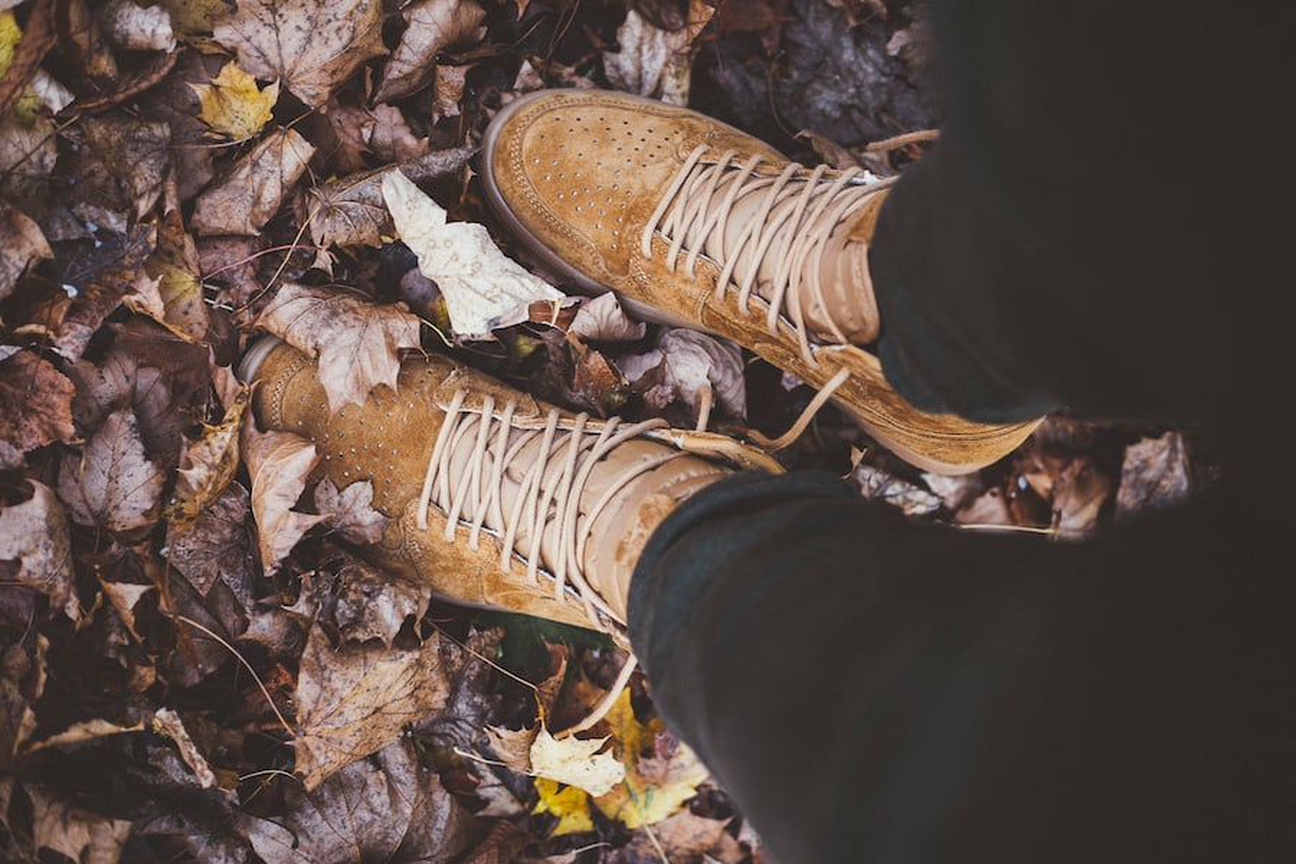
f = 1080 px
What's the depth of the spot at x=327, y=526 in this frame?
roughly 51.5 centimetres
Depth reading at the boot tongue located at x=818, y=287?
roughly 46.9 centimetres
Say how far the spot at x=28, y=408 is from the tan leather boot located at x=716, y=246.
roughly 31.6 centimetres
